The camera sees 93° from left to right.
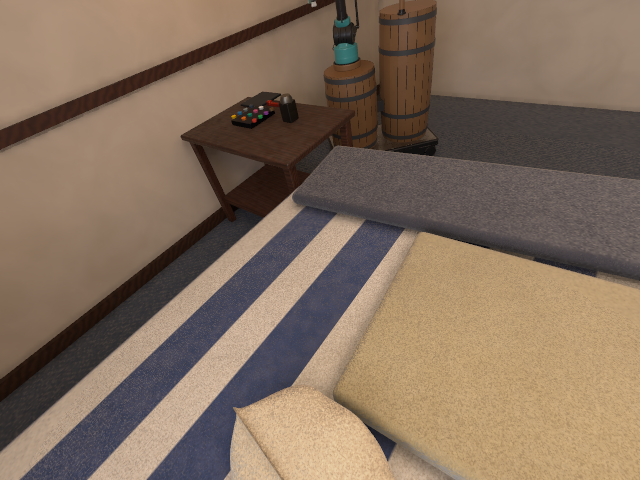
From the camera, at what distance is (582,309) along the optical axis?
29.06 inches

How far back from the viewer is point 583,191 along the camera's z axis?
3.408 feet

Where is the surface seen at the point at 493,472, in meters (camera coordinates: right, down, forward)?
(0.316, 0.424, 0.557)

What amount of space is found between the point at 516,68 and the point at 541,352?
306.4 centimetres

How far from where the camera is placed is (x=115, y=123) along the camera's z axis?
163.2cm

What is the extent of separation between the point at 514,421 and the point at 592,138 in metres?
2.697

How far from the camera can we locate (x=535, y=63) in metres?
2.683

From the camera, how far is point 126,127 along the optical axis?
1679 mm

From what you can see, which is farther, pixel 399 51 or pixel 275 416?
pixel 399 51

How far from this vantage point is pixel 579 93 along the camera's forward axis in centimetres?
263.9

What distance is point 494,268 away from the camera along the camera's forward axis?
86.0cm

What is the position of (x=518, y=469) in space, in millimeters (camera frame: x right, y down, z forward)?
(360, 416, 554)

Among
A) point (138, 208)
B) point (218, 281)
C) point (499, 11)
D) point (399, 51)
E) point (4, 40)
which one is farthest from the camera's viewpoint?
point (499, 11)

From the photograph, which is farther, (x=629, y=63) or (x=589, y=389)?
(x=629, y=63)

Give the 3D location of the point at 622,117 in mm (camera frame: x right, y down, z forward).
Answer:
(2455, -994, 2479)

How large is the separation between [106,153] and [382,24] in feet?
6.073

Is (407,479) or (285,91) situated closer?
(407,479)

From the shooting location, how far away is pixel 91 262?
5.778 feet

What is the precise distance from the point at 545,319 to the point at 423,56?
1.922m

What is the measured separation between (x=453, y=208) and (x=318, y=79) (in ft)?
7.255

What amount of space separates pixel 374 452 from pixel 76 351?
1.921m

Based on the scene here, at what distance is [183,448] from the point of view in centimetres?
74.2

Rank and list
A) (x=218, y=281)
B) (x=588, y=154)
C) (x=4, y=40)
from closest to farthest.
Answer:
(x=218, y=281), (x=4, y=40), (x=588, y=154)
